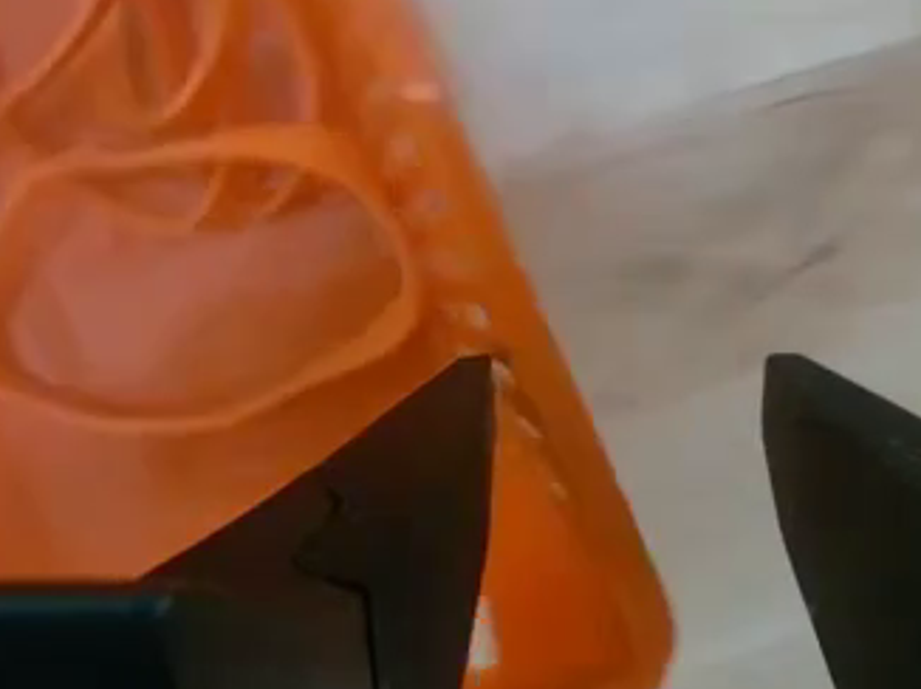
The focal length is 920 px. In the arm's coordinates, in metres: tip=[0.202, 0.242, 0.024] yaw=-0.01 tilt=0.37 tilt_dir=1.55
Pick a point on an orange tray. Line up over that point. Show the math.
Orange tray: pixel (524, 419)
Going straight down, the gripper lands at: (617, 357)
Gap right in the image ≈ -0.015 m
Gap up in the image ≈ -0.010 m
Image right, in the arm's axes = (cos(yaw), sin(yaw)) = (cos(-0.01), sin(-0.01)) = (1.000, -0.010)
Image up, in the arm's axes = (-sin(yaw), cos(yaw)) = (0.010, 1.000)
Move = gap right · image right + gap up · image up = -0.015 · (1.000, -0.010) + (-0.010) · (0.010, 1.000) = (-0.015, -0.010) m
Target = tip + move = (0.202, 0.242) + (-0.015, -0.010) = (0.187, 0.232) m
Length of the move = √((-0.015)² + (-0.010)²) = 0.018 m
Lined up to begin with (within 0.02 m)? 0.018 < 0.02, so yes
